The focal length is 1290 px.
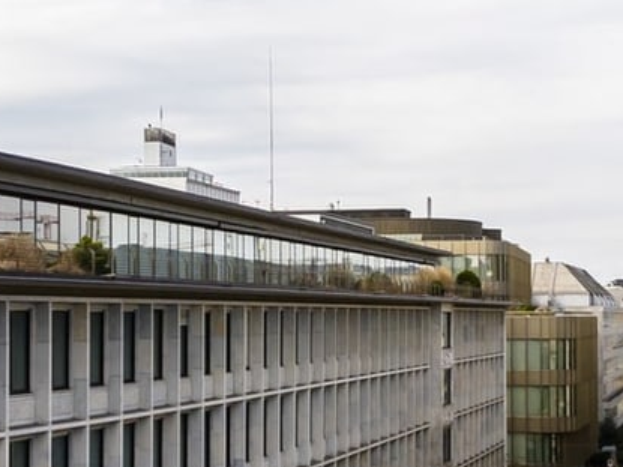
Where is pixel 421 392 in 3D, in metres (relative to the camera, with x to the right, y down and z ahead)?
(6.41, 9.31, 75.22)

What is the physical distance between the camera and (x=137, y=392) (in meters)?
42.5

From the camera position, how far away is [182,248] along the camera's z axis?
46871 millimetres

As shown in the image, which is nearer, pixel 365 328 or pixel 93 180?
pixel 93 180

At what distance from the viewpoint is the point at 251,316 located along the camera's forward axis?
5123cm

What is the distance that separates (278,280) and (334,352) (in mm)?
7341

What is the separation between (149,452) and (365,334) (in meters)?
24.0

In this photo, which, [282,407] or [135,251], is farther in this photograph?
[282,407]

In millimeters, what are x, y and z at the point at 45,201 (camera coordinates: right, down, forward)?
(-7924, -937, 38913)

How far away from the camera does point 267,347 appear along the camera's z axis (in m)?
53.1

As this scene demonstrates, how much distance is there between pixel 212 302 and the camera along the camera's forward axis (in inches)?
1865

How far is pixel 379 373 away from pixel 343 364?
5806 millimetres

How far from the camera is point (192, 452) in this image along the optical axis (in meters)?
45.9

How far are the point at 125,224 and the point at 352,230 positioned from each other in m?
29.5

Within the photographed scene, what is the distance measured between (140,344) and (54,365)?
4.83 metres

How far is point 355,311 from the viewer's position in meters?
63.3

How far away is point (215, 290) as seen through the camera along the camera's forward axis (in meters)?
46.0

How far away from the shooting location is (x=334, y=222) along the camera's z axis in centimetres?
7764

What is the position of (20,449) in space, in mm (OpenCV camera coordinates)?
(-8209, 6104, 36727)

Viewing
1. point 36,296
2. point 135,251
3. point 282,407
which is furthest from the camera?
point 282,407

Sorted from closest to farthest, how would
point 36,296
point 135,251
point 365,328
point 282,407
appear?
point 36,296 → point 135,251 → point 282,407 → point 365,328

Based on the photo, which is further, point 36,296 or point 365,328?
point 365,328

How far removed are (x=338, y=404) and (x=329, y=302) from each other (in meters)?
5.61
